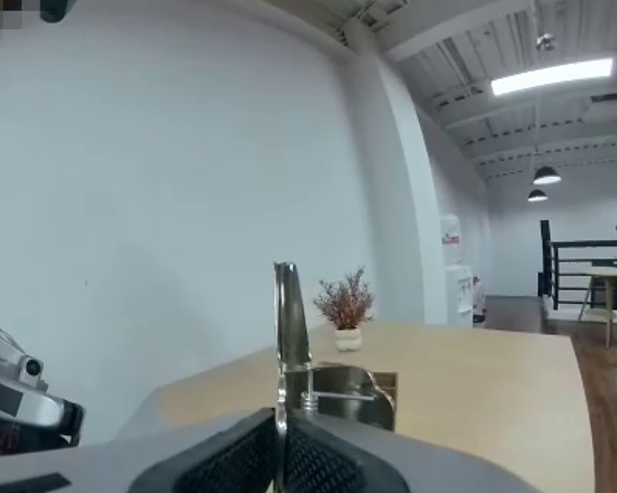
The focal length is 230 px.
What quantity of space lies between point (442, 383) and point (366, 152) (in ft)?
4.42

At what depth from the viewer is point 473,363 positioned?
0.47 meters

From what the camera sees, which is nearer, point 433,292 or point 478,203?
point 433,292

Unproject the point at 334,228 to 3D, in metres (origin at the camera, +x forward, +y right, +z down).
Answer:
(1.195, 0.129, -0.091)

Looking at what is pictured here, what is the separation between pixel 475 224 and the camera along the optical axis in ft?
10.86

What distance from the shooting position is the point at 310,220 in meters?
1.10

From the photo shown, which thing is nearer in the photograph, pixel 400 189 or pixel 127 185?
pixel 127 185

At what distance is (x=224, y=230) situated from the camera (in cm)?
82.3

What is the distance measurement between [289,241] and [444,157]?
3004 millimetres

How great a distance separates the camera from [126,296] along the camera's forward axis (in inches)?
22.76

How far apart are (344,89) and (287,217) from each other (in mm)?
1102

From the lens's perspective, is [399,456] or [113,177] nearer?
[399,456]

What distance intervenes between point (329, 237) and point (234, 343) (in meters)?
0.67

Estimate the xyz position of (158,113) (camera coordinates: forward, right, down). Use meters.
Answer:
(0.726, -0.523, -0.508)

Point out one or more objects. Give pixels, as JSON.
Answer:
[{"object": "small potted dried plant", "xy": [344, 306]}]

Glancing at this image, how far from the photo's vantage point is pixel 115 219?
595 millimetres

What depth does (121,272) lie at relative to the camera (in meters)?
0.58

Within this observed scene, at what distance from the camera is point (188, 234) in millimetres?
738
